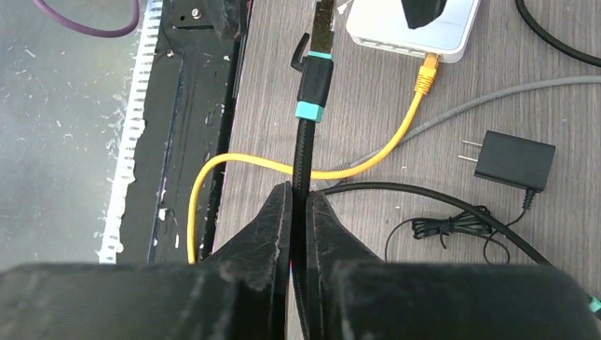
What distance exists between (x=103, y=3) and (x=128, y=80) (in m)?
0.120

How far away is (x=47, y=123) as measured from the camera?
0.504m

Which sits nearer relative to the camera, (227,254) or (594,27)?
(227,254)

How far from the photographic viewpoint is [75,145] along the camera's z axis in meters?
0.483

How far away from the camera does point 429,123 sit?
33.9 centimetres

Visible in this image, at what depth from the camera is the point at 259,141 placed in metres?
0.399

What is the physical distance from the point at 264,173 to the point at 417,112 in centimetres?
15.4

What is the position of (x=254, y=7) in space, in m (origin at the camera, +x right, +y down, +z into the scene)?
(-0.049, -0.172, 0.421)

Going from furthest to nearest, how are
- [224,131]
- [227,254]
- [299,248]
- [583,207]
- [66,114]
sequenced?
[66,114] → [224,131] → [583,207] → [299,248] → [227,254]

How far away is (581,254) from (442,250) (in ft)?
0.323

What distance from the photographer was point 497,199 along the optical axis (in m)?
0.317

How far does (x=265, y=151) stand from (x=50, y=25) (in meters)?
0.370

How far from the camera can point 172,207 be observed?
16.65 inches

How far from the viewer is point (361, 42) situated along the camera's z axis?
36.8 centimetres

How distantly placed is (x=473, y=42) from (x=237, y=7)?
29.1 centimetres

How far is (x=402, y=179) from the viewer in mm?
346

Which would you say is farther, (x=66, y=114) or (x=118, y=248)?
(x=66, y=114)

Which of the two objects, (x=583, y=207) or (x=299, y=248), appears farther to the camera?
(x=583, y=207)

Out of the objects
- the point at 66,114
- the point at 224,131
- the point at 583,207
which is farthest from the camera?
the point at 66,114

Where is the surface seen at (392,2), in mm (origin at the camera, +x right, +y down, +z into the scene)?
(81, -147, 344)

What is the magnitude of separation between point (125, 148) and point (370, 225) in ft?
0.937

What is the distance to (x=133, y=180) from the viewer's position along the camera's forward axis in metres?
0.443

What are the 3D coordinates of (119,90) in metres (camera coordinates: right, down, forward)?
(-0.211, -0.093, 0.469)
